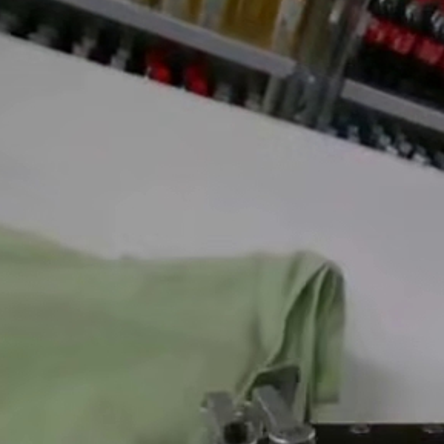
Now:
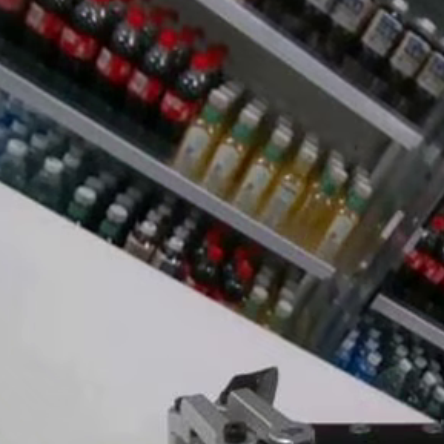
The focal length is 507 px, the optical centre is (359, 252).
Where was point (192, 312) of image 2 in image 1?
[149, 100]
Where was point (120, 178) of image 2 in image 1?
[26, 18]
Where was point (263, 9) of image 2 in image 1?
out of view
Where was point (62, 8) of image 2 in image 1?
out of view
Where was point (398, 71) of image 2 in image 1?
out of view
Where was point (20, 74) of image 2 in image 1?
out of view
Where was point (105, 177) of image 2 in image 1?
[7, 18]
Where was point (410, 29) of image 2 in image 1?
out of view
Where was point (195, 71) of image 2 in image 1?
out of view
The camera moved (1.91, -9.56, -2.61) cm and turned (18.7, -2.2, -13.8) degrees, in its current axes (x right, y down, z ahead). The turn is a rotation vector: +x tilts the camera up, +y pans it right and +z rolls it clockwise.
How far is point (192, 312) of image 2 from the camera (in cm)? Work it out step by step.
In image 1: (149, 100)
Lens distortion: small
Corrected for the turn = (149, 100) rotated by (-18.7, 2.2, 13.8) degrees = (202, 229)
Shift in y = 229 - 312 = -83 px
Pixels from centre = 229 - 252 = -23 px
Depth = (focal length × move down - pixels from centre × move ahead) / shift = (507 × (-9.56) - (-23) × (-2.61)) / (-83) = (-4846.92 - 60.03) / (-83) = -4906.95 / (-83) = 59.1 cm
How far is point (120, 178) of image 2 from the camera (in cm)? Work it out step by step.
In image 1: (26, 18)
Lens distortion: too large to triangulate
Estimated depth ≈ 123.9 cm
